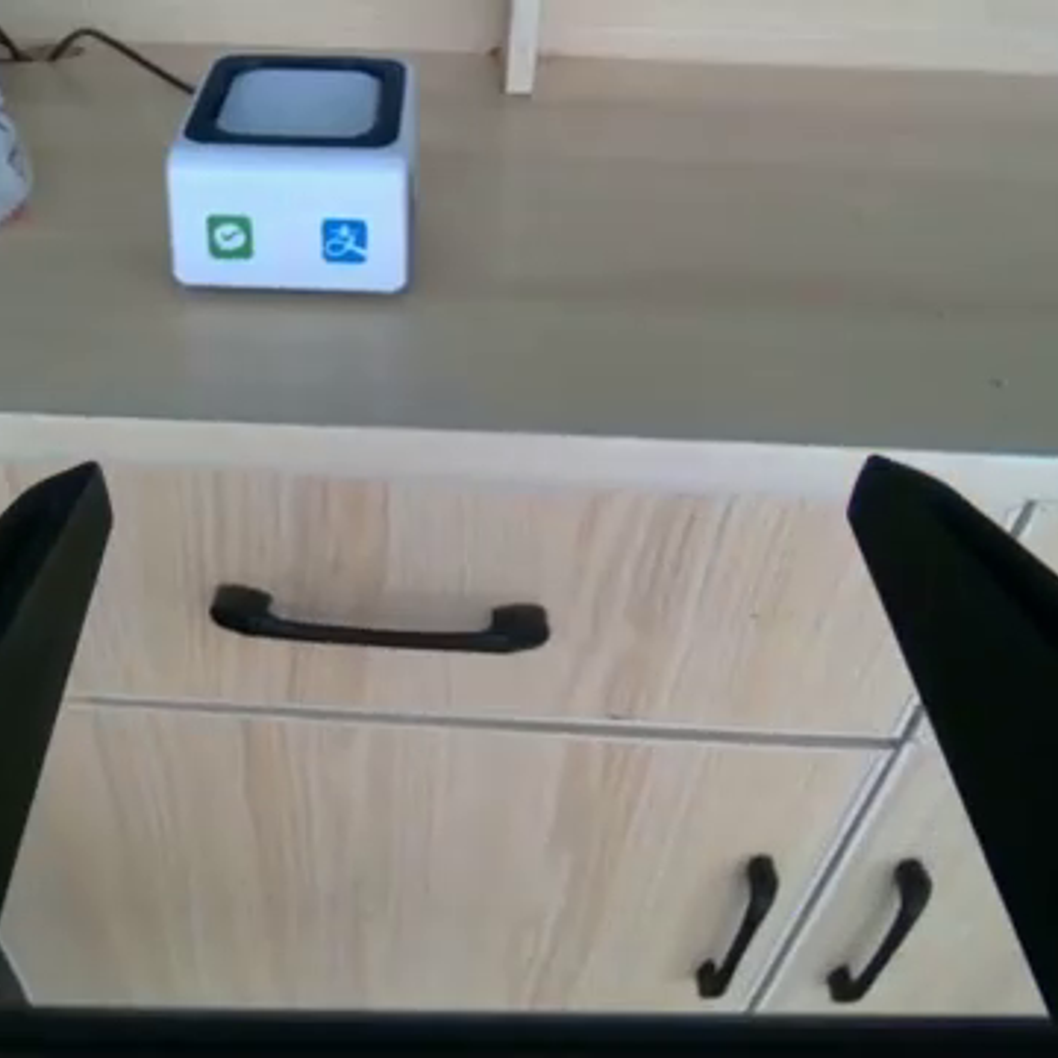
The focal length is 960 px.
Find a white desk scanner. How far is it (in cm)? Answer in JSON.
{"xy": [292, 148], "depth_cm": 36.0}
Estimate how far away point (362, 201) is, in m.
0.362
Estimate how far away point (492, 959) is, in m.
0.570
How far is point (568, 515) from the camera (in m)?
0.337
